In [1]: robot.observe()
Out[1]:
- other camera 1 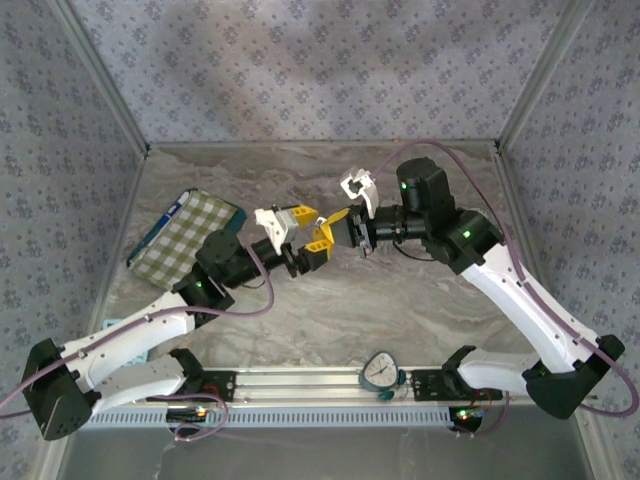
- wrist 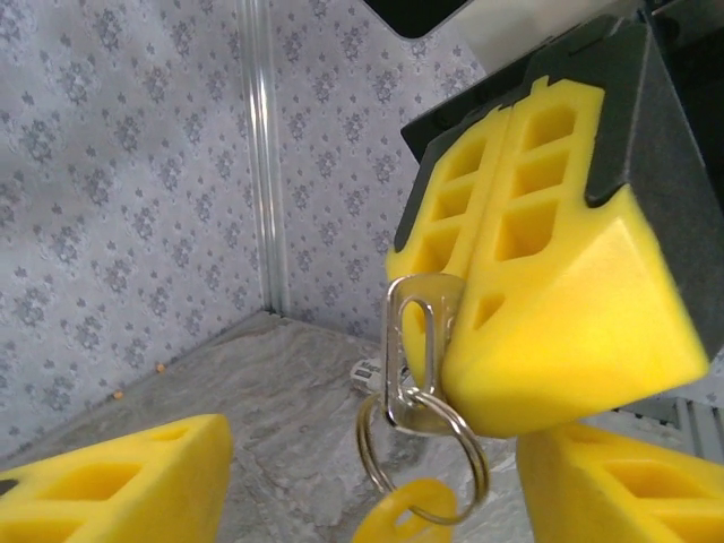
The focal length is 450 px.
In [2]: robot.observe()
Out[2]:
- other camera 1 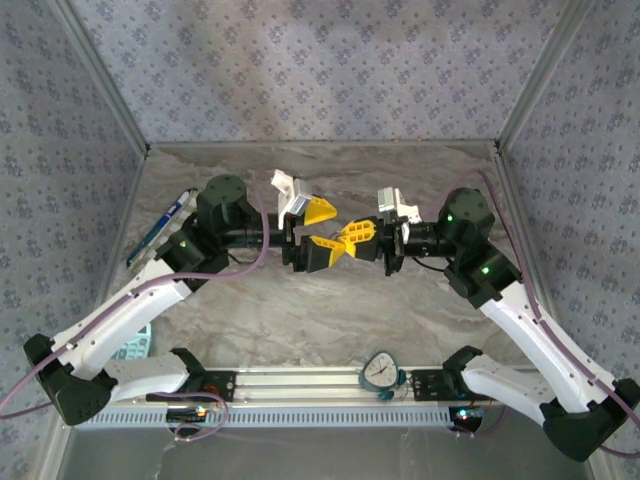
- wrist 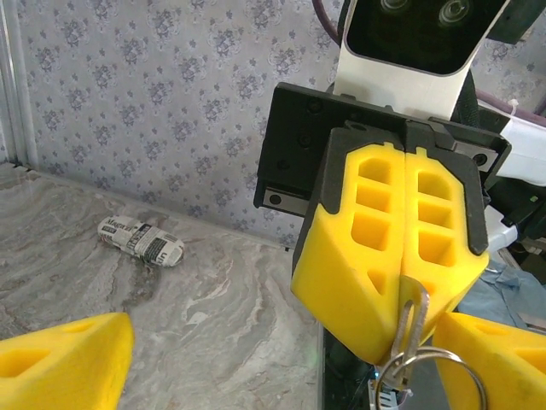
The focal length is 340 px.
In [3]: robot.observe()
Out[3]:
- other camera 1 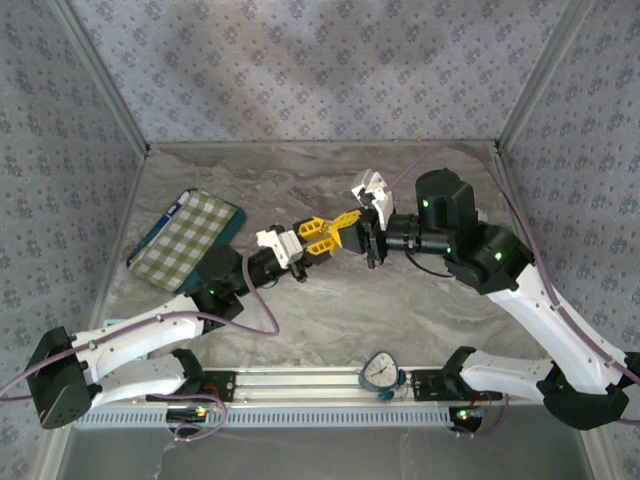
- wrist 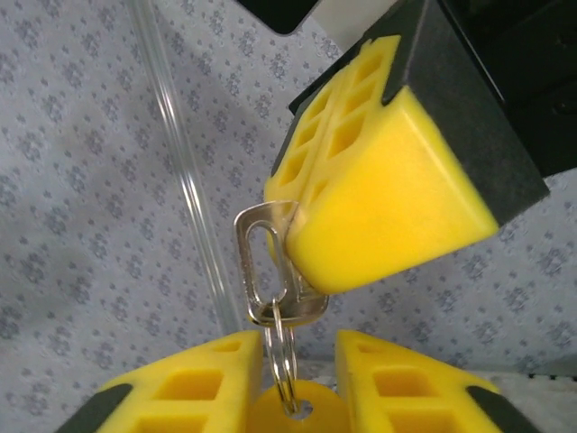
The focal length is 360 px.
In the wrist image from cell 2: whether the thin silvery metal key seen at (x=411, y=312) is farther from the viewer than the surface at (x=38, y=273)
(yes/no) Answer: no
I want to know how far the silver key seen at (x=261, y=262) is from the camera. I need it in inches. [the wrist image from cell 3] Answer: 33.4 inches
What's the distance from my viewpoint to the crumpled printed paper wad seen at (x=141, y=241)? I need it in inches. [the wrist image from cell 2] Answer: 23.3 inches
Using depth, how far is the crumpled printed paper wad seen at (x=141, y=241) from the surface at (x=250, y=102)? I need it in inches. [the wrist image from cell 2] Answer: 13.1 inches
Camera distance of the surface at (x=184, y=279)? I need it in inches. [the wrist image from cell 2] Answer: 23.3 inches
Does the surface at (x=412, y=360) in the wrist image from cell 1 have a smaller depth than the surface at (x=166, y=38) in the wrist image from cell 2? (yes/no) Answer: yes
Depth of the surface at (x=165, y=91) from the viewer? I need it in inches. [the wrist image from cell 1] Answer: 25.9 inches
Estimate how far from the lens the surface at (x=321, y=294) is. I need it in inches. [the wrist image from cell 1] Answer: 35.7 inches
